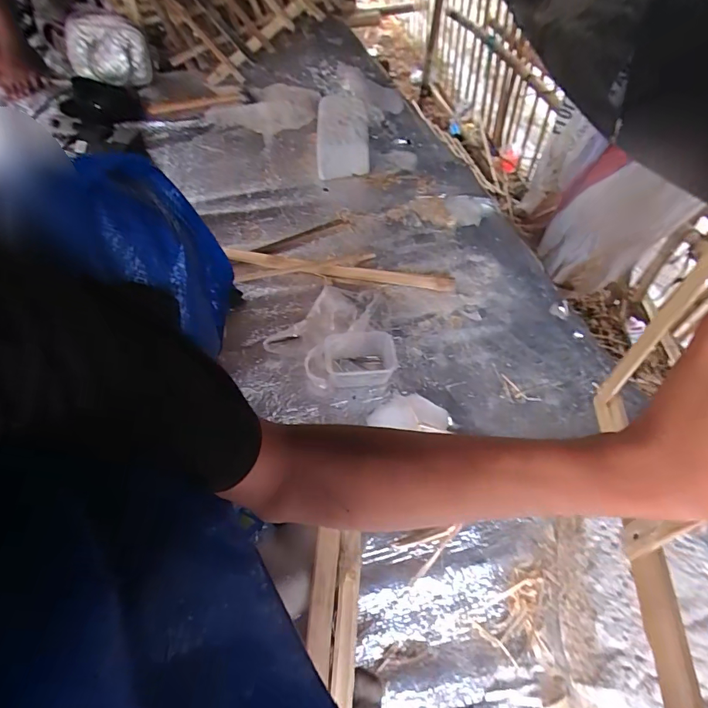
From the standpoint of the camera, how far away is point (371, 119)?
1.036 metres

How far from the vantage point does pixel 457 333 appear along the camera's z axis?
707 millimetres

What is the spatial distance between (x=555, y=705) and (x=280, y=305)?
2.098ft

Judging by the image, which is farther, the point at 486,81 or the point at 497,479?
the point at 486,81

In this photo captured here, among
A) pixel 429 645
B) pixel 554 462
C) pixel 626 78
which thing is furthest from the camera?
pixel 626 78

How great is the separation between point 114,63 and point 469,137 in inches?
54.83

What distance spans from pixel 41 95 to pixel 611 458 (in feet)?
4.933

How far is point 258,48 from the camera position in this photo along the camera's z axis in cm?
117.6

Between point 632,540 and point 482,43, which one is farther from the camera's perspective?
point 482,43

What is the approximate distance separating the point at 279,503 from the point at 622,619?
34.5 cm

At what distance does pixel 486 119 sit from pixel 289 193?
1.503m

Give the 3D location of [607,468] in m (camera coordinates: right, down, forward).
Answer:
(0.120, 0.054, 0.200)

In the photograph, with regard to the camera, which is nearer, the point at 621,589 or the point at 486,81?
the point at 621,589

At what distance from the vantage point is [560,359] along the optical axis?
66.6 cm

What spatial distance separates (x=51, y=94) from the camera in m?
1.106

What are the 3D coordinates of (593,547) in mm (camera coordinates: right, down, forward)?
(247, 200, 434)

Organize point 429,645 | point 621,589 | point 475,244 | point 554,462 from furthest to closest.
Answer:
point 475,244 → point 429,645 → point 621,589 → point 554,462

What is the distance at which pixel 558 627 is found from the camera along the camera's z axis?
18.37 inches

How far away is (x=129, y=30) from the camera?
42.10 inches

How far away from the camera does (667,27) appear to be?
33.29 inches

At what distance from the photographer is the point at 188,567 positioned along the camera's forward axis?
20.3 centimetres

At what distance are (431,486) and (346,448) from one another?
0.069 m

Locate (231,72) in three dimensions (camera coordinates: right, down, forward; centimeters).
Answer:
(-33.9, -77.8, 118.1)
